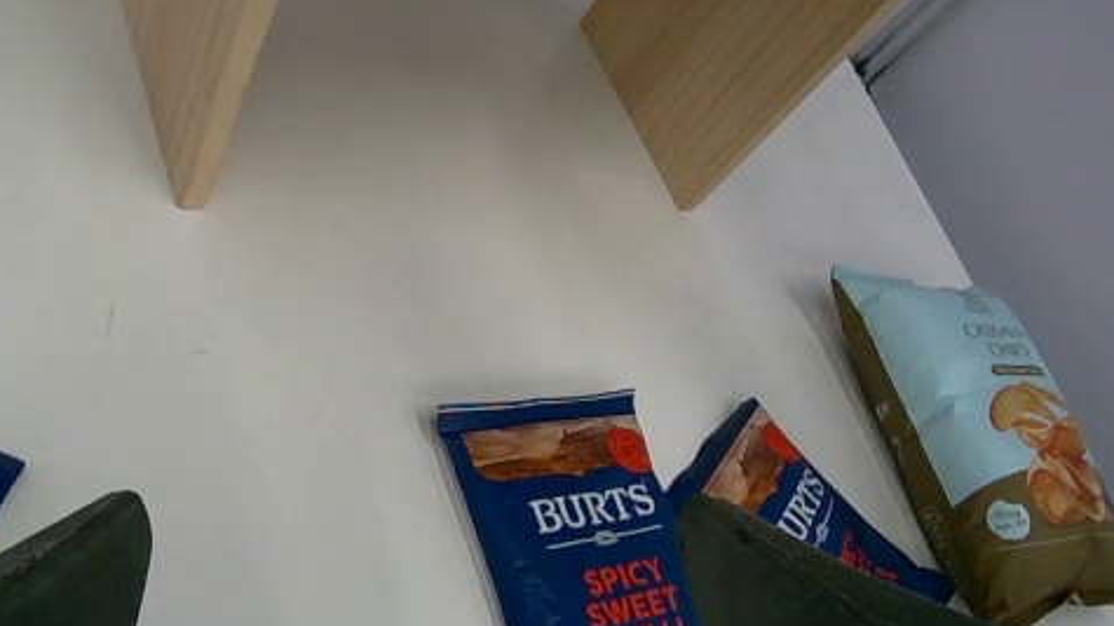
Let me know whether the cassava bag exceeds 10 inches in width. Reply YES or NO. NO.
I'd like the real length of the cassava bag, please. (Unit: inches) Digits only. 9.3
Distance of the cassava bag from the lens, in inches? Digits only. 23.9
